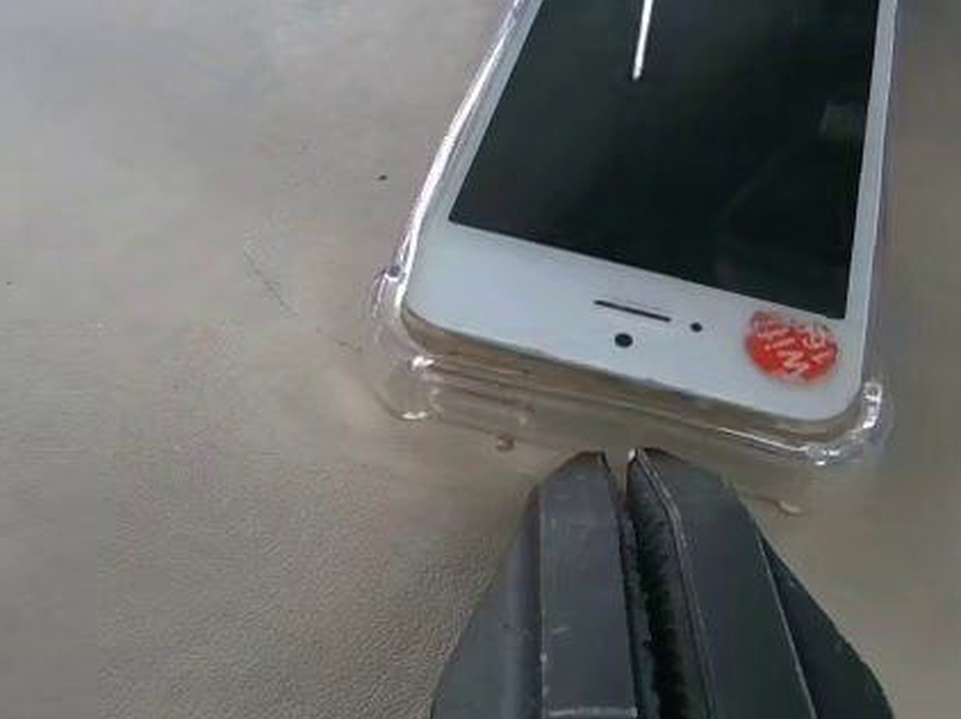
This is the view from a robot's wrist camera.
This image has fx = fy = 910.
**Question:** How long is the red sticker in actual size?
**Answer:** It comes to about 11 millimeters.

